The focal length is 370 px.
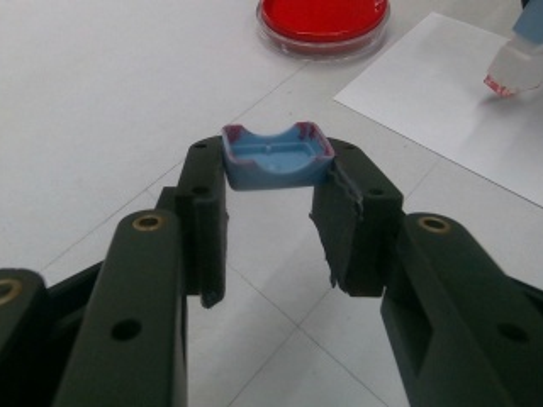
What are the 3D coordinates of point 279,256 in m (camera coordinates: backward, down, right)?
(-0.149, 0.022, 0.003)

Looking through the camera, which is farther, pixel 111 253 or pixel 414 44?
pixel 414 44

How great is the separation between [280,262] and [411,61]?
0.145m

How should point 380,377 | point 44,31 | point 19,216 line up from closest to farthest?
1. point 380,377
2. point 19,216
3. point 44,31

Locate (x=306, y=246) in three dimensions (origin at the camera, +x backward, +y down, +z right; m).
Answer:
(-0.151, 0.018, 0.014)

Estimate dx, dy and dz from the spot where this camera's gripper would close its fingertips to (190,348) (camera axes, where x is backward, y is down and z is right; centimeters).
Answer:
(-2.1, 5.6, -2.6)

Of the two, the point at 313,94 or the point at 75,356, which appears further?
the point at 313,94

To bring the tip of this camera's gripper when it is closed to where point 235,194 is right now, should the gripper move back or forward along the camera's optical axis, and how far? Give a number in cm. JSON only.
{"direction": "forward", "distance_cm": 5.8}

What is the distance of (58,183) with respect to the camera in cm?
17.2

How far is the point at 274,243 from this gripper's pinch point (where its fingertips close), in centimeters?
5.0

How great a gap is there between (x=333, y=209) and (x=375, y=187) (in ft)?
0.047

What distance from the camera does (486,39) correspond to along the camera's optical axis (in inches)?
8.79

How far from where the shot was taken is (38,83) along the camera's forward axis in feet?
0.707

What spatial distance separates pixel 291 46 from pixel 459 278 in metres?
0.184

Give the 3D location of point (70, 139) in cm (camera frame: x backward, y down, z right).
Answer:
(-18.8, -3.4, -10.7)

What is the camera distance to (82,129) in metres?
0.192

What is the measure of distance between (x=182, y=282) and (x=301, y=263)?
83 millimetres

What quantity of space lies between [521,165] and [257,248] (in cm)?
12.4

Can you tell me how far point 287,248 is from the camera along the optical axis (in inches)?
5.95

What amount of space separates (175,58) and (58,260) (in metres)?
0.140

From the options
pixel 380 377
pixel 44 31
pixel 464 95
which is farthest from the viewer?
pixel 44 31

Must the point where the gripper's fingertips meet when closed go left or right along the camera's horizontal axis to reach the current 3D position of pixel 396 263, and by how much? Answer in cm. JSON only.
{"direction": "right", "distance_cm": 2.9}

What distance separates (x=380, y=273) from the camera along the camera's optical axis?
90 mm

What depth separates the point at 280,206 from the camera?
6.41 inches

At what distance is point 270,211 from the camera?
161mm

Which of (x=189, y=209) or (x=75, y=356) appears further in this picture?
(x=189, y=209)

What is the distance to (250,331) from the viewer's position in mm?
132
